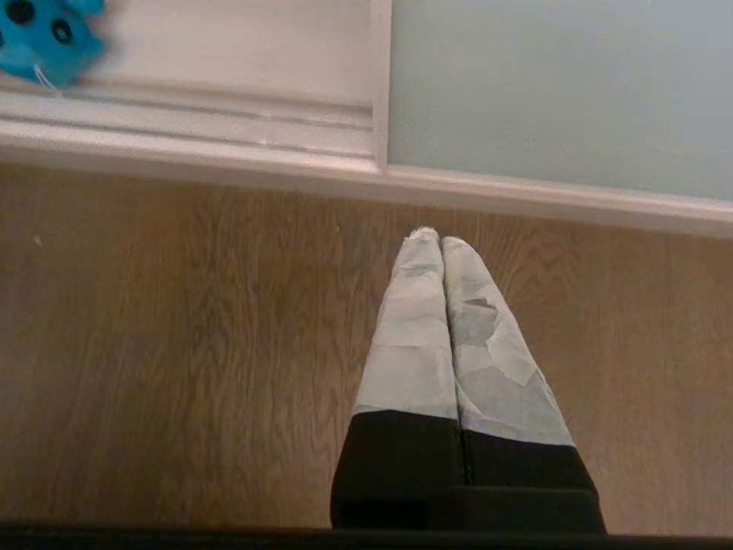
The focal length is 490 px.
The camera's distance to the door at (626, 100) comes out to 46.1 cm.
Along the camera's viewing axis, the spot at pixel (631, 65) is 41.5 cm out.
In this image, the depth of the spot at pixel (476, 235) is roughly 73.0 cm.
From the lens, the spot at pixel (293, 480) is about 62.4 cm away.
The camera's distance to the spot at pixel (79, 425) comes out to 64.4 cm.
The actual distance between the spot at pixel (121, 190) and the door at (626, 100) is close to 65.9 cm.
